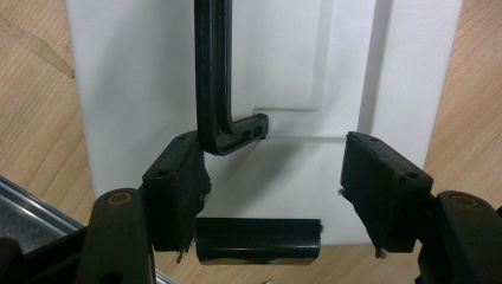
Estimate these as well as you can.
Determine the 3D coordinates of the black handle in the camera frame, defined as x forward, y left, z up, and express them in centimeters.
[7.4, 1.0, 1.9]
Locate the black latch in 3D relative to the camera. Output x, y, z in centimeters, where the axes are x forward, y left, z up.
[13.8, -0.3, -5.3]
